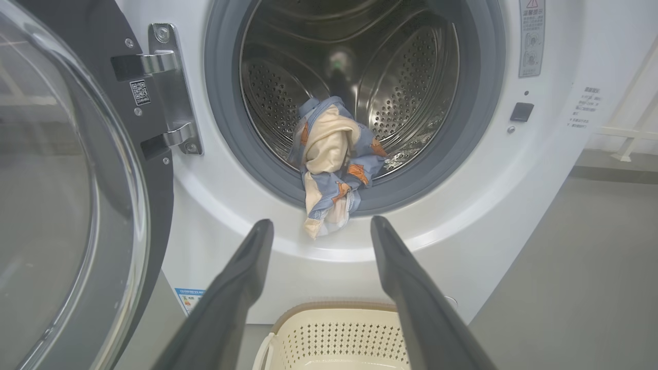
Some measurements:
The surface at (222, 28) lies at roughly 9.7 inches from the camera.
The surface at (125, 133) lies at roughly 8.5 inches from the camera.
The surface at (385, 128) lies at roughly 26.1 inches from the camera.
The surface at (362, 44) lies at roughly 21.9 inches from the camera.
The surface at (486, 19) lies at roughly 9.6 inches from the camera.
